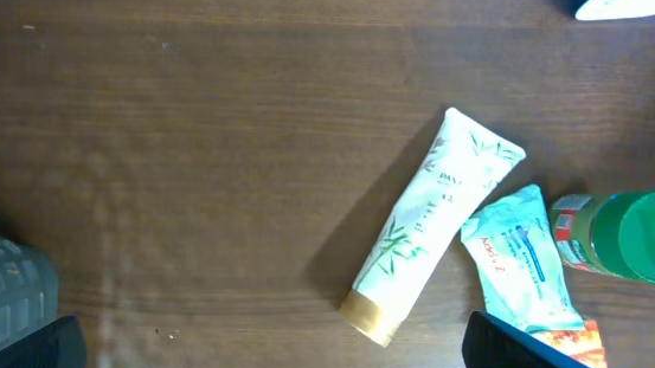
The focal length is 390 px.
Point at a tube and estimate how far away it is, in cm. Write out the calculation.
Pixel: (472, 157)
Edges: (366, 333), (487, 130)
Span in the image = sqrt((487 - 366)^2 + (333 - 130)^2) = 236 px
Physical span: about 20.8 cm
Depth = focal length * physical span / span in the image = 390 * 20.8 / 236 = 34.4 cm
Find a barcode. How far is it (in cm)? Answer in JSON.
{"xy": [564, 218], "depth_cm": 32.4}
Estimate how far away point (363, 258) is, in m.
0.352
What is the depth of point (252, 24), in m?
0.358
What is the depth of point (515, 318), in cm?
33.1
